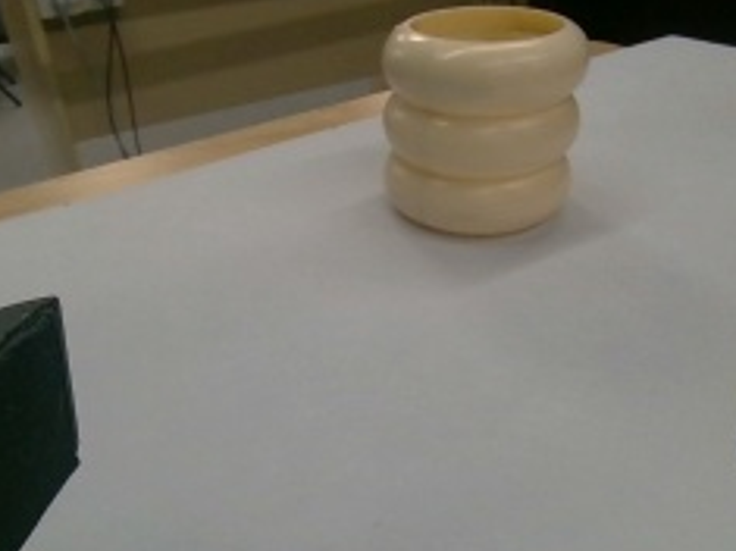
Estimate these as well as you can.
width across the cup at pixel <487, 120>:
10 cm
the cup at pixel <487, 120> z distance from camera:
33 cm
